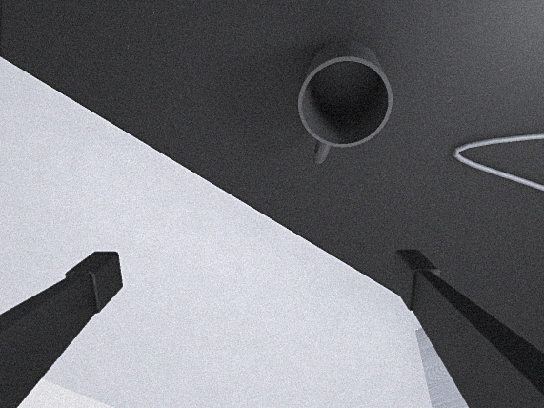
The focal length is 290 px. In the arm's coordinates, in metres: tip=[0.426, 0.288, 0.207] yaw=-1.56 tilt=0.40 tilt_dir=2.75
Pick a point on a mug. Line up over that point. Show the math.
Mug: at (344, 97)
Where the gripper would land: (309, 93)
Offset right in the image ≈ 0.036 m
Offset up in the image ≈ -0.001 m
Image right, in the arm's axes = (cos(yaw), sin(yaw)) = (cos(-1.56), sin(-1.56)) = (0.011, -1.000)
Image up, in the arm's axes = (-sin(yaw), cos(yaw)) = (1.000, 0.011)
Move = offset right · image right + offset up · image up = 0.036 · (0.011, -1.000) + (-0.001) · (1.000, 0.011) = (-0.001, -0.036) m
Goal = tip + move = (0.426, 0.288) + (-0.001, -0.036) = (0.425, 0.252) m
Distance to move = √((-0.001)² + (-0.036)²) = 0.036 m
Lined up to begin with (within 0.02 m)? 0.036 ≥ 0.02, so no
